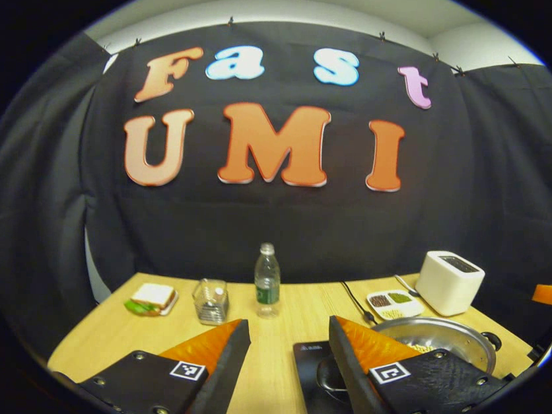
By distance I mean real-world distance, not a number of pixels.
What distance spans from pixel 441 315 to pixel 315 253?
520 mm

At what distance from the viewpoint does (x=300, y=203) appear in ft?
2.404

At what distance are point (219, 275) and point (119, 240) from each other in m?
0.504

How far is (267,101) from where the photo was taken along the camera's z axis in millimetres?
661

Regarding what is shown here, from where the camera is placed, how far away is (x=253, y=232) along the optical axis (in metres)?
0.750

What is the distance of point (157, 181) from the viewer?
0.708 meters

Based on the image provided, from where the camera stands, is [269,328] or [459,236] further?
[459,236]

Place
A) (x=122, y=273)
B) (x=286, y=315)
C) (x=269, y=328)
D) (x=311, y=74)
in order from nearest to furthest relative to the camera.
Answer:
(x=269, y=328) < (x=286, y=315) < (x=311, y=74) < (x=122, y=273)

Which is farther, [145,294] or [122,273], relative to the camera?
[122,273]

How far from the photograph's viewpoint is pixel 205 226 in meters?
0.744

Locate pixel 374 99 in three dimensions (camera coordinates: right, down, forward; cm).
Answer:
(37.4, -48.8, 66.2)

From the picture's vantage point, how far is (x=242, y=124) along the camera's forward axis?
675 mm

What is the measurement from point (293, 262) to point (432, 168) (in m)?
0.750

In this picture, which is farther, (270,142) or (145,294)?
(270,142)

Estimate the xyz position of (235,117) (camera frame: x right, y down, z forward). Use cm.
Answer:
(-14.5, -35.3, 66.9)

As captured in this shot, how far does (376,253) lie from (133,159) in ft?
3.536

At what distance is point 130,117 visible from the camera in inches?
25.22

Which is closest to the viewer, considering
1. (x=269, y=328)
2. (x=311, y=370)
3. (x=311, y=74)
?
(x=311, y=370)

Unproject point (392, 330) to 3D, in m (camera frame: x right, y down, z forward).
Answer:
(0.219, 0.266, 0.291)

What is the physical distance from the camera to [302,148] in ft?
2.287

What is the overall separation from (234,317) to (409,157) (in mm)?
886

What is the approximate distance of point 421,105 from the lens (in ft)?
2.181

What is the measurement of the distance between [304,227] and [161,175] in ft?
1.901
